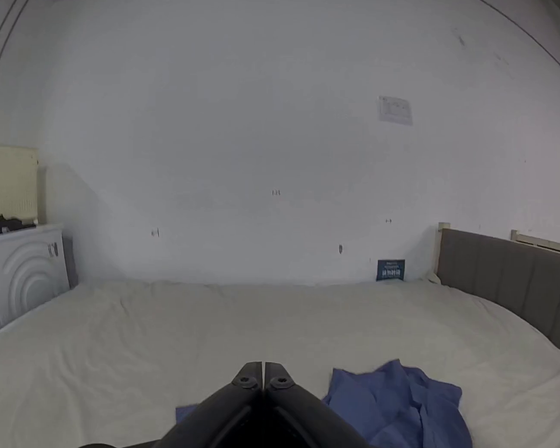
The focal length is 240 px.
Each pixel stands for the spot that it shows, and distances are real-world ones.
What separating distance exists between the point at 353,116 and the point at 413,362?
3.877 ft

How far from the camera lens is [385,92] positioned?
4.019ft

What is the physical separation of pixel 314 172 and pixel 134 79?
119.0cm

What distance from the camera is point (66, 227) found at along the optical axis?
116.8 centimetres

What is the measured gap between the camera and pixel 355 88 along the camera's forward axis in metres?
1.215

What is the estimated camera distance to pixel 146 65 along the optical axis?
113.6 cm

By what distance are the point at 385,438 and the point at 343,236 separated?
1.026 meters

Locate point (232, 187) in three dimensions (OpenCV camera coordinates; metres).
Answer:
(-0.235, -0.188, 1.216)

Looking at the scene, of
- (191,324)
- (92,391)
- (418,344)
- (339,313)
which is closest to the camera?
(92,391)

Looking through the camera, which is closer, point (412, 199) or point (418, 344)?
point (418, 344)

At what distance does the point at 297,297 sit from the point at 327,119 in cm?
90.7

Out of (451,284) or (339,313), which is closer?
(339,313)

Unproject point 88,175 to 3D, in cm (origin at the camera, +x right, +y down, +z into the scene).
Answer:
(-112.8, -33.3, 116.0)

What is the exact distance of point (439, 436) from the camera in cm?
27.0

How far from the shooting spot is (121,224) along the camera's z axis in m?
1.192

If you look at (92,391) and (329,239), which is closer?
(92,391)

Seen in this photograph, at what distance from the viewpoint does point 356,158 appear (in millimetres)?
1242

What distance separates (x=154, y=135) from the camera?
117.4 cm

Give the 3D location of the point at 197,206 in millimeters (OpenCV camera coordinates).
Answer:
(-420, -96, 1211)

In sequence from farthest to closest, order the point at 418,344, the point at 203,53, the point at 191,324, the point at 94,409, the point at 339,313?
1. the point at 203,53
2. the point at 339,313
3. the point at 191,324
4. the point at 418,344
5. the point at 94,409

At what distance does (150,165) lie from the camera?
118.3 centimetres

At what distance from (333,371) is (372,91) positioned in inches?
54.10

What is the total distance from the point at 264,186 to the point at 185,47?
3.228 feet
